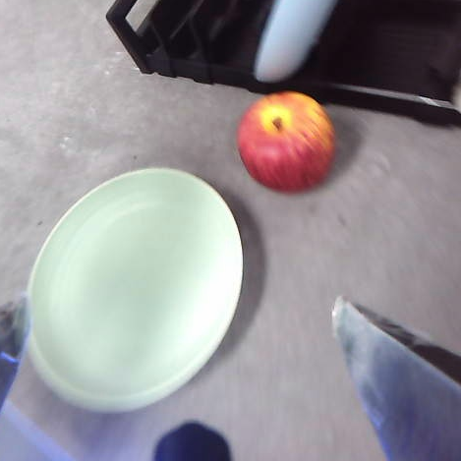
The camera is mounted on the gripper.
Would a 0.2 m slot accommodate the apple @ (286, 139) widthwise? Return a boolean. true
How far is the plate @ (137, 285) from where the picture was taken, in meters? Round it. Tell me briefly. The distance from the camera to the plate @ (137, 285) is 0.39 m.
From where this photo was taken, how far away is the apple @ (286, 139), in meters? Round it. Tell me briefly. The range from the camera to the apple @ (286, 139) is 0.31 m.
